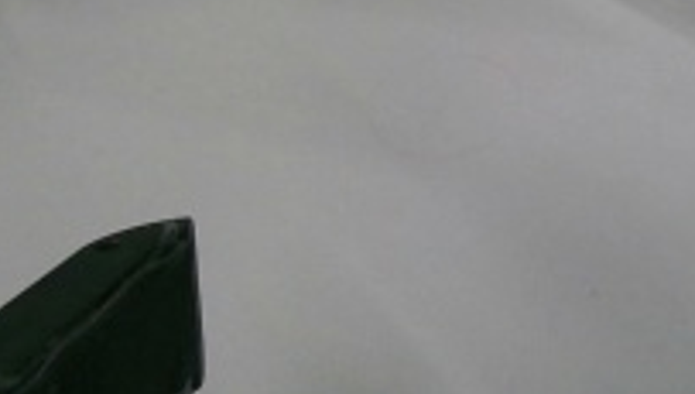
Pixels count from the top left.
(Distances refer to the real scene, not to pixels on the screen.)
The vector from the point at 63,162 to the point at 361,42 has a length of 3.4 inches.
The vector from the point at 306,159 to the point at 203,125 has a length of 1.3 inches.
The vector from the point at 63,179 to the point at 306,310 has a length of 3.3 inches.
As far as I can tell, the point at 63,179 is 8.0 inches from the camera.
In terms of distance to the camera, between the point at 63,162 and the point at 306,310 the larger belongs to the point at 63,162.
